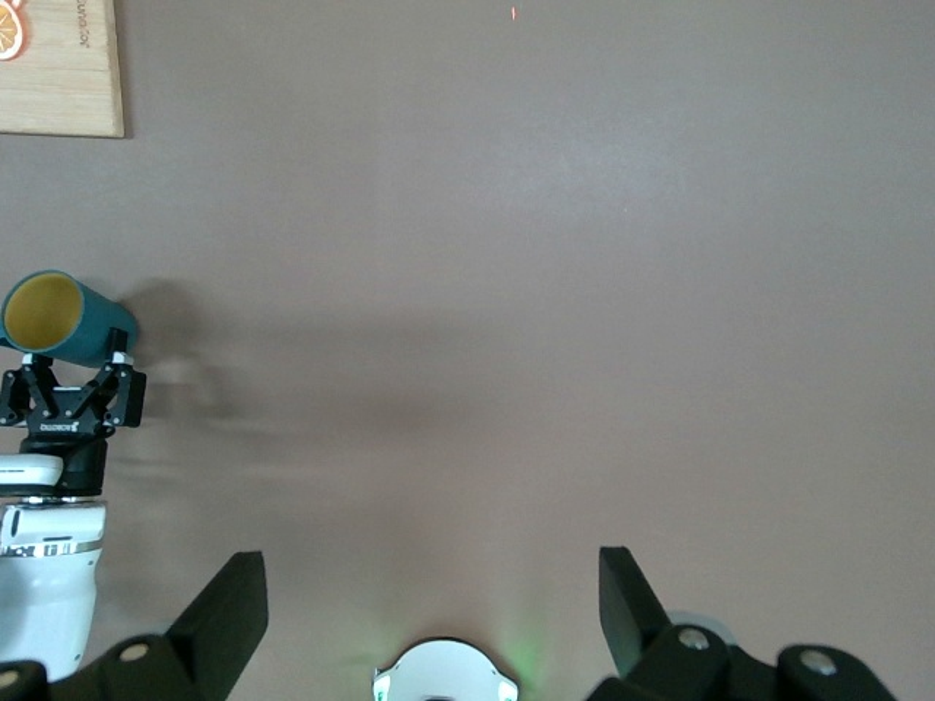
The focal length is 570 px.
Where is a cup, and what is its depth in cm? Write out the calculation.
Pixel: (53, 317)
Edge pixels: (60, 360), (78, 282)
Apparent size = √((78 - 60)² + (360 - 282)²) = 80 px
Actual size ≈ 7.8 cm
Distance from the camera = focal length × actual size / apparent size = 570 × 7.8 / 80 = 55.6 cm
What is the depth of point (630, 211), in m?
0.605
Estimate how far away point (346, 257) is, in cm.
62.8
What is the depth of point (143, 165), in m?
0.616
